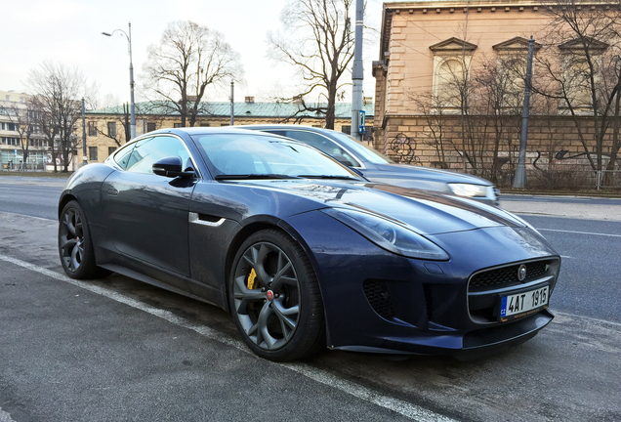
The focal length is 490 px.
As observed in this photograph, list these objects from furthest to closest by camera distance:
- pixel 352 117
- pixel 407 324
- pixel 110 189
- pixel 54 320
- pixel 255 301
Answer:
pixel 352 117 → pixel 110 189 → pixel 54 320 → pixel 255 301 → pixel 407 324

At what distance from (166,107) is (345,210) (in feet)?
152

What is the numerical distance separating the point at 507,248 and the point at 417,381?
82 cm

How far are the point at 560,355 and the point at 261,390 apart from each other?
1801mm

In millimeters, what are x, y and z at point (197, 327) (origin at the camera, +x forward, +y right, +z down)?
(3285, -749, 774)

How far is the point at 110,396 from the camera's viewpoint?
2311 mm

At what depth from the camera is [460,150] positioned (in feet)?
92.6

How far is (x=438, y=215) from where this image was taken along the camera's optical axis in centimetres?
278

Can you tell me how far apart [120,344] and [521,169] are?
2234 centimetres

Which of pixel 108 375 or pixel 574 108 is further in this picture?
pixel 574 108

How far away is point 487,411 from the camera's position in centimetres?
222

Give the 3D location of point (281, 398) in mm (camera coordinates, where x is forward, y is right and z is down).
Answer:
(2311, -134, 873)

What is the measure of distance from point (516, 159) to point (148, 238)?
24.5 metres

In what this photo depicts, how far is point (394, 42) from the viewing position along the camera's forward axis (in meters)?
31.6

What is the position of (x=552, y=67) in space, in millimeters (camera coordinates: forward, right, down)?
(27109, 13236, -7835)

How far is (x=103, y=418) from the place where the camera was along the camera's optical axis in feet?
6.93

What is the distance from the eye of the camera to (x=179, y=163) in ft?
10.8

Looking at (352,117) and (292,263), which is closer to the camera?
(292,263)

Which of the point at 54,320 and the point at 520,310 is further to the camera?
the point at 54,320

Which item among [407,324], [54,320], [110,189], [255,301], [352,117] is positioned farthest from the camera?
[352,117]

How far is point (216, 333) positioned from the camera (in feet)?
10.4

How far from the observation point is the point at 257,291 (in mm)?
2783

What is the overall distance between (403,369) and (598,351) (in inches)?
51.1
